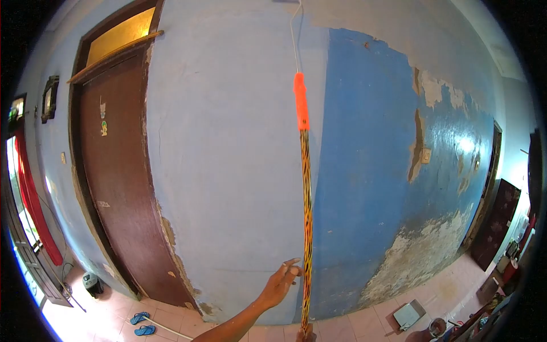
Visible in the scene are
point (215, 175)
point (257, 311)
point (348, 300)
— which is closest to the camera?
point (257, 311)

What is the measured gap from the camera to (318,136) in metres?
0.624

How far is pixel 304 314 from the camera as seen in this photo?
378mm

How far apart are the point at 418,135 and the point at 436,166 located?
285 mm

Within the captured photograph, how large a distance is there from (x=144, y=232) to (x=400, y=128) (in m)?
1.480

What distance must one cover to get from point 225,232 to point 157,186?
37.1 cm

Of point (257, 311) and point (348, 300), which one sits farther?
point (348, 300)

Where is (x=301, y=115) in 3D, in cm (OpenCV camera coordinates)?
(7.2, -14.3, 42.0)

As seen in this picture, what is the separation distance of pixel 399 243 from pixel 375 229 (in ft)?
1.064

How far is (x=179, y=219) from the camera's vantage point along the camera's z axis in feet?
2.316

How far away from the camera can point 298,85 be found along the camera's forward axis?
419mm

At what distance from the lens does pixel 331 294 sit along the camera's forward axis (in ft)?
3.118

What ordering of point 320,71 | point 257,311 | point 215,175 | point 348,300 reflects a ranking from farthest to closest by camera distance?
point 348,300, point 215,175, point 320,71, point 257,311

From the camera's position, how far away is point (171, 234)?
729mm

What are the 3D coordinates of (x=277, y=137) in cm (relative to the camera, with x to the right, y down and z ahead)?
(1.8, -12.9, 64.1)

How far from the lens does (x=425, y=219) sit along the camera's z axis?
80.5 cm

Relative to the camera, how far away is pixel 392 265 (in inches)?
36.10

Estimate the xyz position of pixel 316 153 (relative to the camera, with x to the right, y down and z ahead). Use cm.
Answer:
(16.5, -7.2, 64.5)

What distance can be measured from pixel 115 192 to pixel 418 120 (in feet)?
5.497

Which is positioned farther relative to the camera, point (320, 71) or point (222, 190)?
point (222, 190)

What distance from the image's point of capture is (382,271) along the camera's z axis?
928 millimetres

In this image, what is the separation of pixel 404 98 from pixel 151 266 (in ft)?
6.118

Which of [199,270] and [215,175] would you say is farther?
[199,270]
